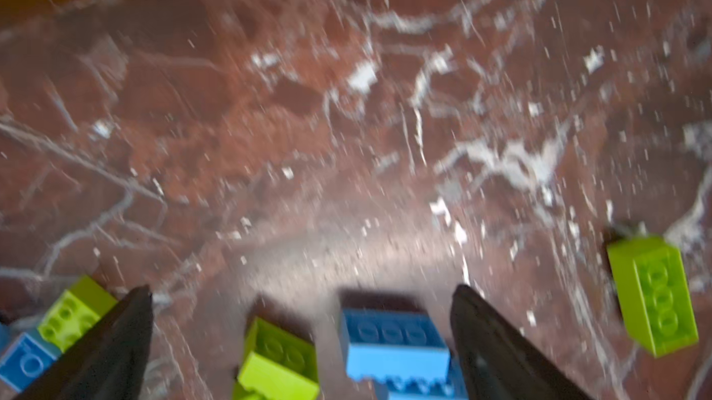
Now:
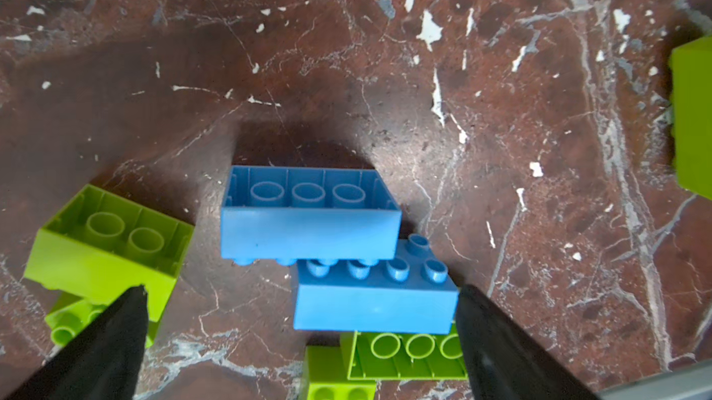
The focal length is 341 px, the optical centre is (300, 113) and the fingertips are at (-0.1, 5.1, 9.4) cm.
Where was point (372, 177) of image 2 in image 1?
[427, 321]
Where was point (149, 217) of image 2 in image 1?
[292, 341]
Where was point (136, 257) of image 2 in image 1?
[295, 370]
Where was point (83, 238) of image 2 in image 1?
[265, 355]
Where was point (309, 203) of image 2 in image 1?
[394, 341]
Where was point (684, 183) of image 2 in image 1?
[631, 333]
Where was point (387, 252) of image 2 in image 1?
[440, 374]
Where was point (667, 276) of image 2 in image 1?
[635, 399]
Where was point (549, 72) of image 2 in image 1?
[533, 258]
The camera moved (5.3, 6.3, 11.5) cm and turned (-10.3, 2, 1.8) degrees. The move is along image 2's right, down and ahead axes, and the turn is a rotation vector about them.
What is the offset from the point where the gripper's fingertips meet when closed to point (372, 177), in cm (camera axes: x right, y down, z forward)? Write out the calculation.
Match in image 1: (427, 321)
Lens distortion: small, but non-square pixels can throw off triangulation
Depth: about 14.3 cm
Right of the camera: about 3.0 cm
Down from the camera: about 2.5 cm
From the fingertips = (right, down, depth) - fingertips = (3.0, 2.5, 14.3) - (-0.1, 5.1, 9.4) = (3.1, -2.6, 4.9) cm
Between the fingers? no
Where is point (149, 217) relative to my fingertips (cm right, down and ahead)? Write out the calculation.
Match in image 1: (292, 341)
Lens distortion: small
Without the rotation = (292, 341) rotated by (10.3, -2, -1.8) degrees = (287, 262)
Parallax in x = 287 - 149 = 138 px
Pixels from centre = 287 - 300 = -13 px
Depth = (focal length * move right - pixels from centre * move ahead) / parallax = (341 * 5.3 - (-13) * 11.5) / 138 = (1807.3 - (-149.5)) / 138 = 1956.8 / 138 = 14.2 cm
Right of the camera: about -6.3 cm
Down from the camera: about 4.0 cm
From the fingertips = (right, down, depth) - fingertips = (-6.3, 4.0, 14.2) - (-0.1, 5.1, 9.4) = (-6.2, -1.1, 4.8) cm
Between the fingers? no
